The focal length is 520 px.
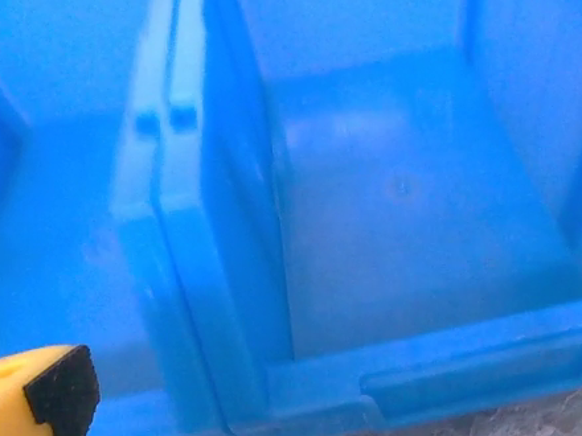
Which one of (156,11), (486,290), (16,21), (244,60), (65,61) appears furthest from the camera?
(65,61)

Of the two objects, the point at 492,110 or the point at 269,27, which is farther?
the point at 269,27

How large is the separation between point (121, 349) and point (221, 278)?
4.54 inches

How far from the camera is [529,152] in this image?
0.23 meters

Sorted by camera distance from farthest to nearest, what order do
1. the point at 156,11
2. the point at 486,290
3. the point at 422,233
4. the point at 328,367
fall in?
the point at 422,233 → the point at 486,290 → the point at 156,11 → the point at 328,367

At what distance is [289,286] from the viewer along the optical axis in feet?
0.77

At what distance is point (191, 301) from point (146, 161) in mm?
39

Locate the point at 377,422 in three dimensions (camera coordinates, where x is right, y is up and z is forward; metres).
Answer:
(0.027, -0.063, 0.163)

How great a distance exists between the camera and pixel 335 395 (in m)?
0.15

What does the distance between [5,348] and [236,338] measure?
0.15m

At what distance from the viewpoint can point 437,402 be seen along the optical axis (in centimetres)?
16.4

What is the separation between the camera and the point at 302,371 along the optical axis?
0.511 ft

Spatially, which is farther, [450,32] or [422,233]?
[450,32]

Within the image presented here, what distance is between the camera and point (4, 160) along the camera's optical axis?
0.31 meters

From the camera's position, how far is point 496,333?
150 millimetres

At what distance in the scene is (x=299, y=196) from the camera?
264 millimetres

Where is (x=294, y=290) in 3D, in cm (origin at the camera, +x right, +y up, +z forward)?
(0.2, -3.1, 23.2)

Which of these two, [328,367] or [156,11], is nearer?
[328,367]

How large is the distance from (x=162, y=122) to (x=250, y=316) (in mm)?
62

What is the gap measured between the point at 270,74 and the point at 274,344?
0.19m

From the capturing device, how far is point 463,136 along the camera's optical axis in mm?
267

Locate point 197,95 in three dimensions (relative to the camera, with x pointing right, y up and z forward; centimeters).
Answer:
(-2.7, 3.6, 15.4)

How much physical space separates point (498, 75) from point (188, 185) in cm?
19.3
